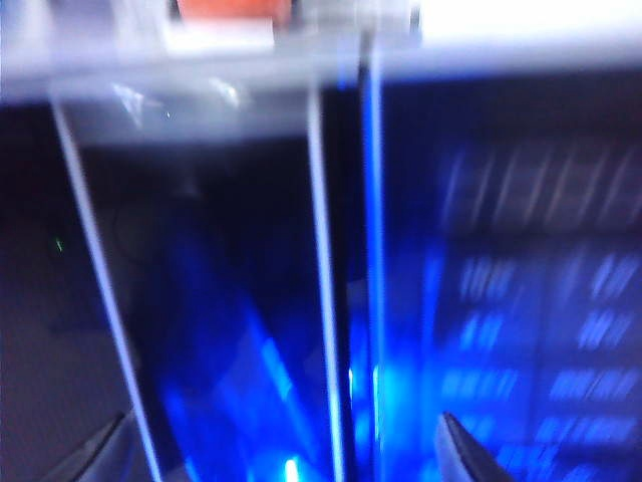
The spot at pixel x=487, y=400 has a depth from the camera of 0.114 meters.
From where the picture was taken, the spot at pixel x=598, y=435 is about 0.114 meters away.
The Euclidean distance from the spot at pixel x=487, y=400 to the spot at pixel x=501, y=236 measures 0.044 meters.
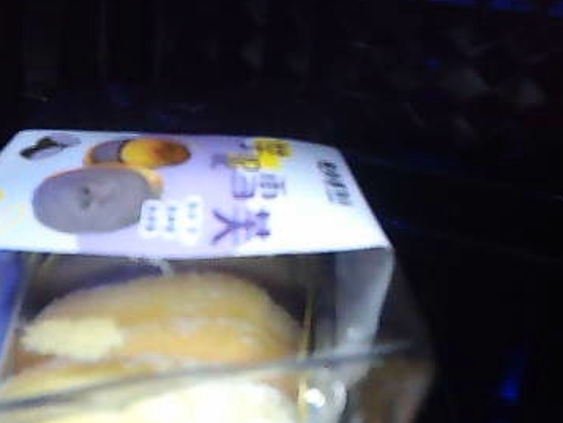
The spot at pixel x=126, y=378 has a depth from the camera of 0.086 meters.
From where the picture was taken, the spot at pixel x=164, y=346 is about 0.089 meters away.
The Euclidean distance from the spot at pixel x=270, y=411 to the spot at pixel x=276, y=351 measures 0.008 meters.
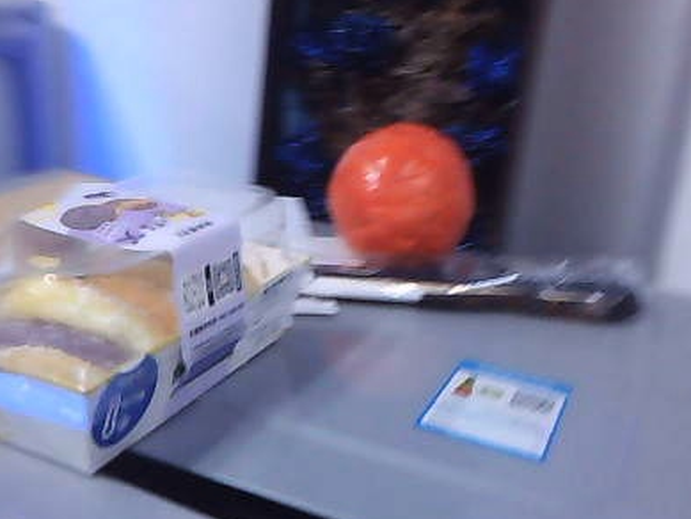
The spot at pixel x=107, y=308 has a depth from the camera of 0.244 meters.
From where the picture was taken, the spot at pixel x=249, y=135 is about 0.843 meters away.
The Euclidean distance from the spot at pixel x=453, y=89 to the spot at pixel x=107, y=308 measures 0.474 meters.
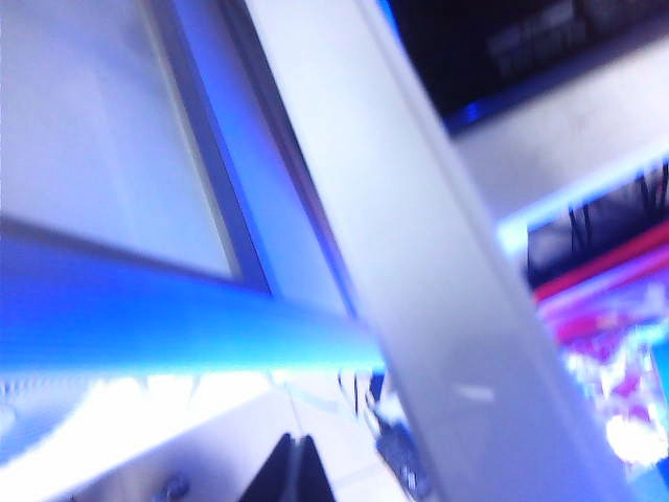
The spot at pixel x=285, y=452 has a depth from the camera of 0.086 meters.
